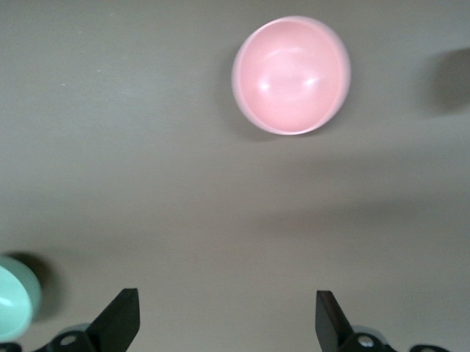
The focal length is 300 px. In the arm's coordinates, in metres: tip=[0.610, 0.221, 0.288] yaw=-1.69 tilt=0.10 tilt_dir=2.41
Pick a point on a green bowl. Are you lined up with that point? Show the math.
Green bowl: at (19, 284)
Where the gripper would land: (252, 189)
Error right in the image ≈ -0.346 m
Error up in the image ≈ -0.131 m
Image right, in the arm's axes = (cos(yaw), sin(yaw)) = (cos(-1.69), sin(-1.69)) = (-0.119, -0.993)
Image up, in the arm's axes = (-sin(yaw), cos(yaw)) = (0.993, -0.119)
Move = error right * image right + error up * image up = -0.346 * (-0.119, -0.993) + (-0.131) * (0.993, -0.119) = (-0.089, 0.359) m
Target = tip + move = (0.610, 0.221) + (-0.089, 0.359) = (0.521, 0.580) m
Length of the move = sqrt((-0.089)^2 + 0.359^2) = 0.370 m
Lined up (within 0.02 m)? 0.370 >= 0.02, so no
